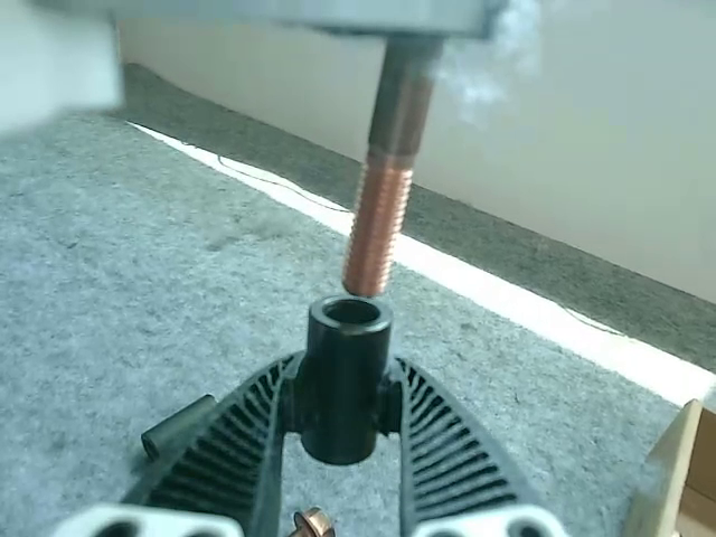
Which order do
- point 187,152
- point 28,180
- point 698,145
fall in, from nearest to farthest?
point 698,145 < point 28,180 < point 187,152

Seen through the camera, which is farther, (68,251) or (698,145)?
(698,145)

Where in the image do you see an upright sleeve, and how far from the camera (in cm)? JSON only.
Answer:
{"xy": [348, 382], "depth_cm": 10.4}

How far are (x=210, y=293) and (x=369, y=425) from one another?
24.3 cm

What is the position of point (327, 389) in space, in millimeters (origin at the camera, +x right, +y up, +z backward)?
(-9, -25, -106)

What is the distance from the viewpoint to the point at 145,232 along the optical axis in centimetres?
37.8

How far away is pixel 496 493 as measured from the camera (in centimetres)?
7.7

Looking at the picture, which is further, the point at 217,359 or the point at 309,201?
the point at 309,201

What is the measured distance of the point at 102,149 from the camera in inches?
18.84

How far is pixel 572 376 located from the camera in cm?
32.1

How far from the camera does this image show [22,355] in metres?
0.27

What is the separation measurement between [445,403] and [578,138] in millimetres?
392

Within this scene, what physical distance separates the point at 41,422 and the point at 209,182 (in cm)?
26.7

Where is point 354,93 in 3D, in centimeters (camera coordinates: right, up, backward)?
(-1.8, 18.2, -52.2)

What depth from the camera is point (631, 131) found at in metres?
0.41

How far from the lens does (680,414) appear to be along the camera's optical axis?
0.802ft

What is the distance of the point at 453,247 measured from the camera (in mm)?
431
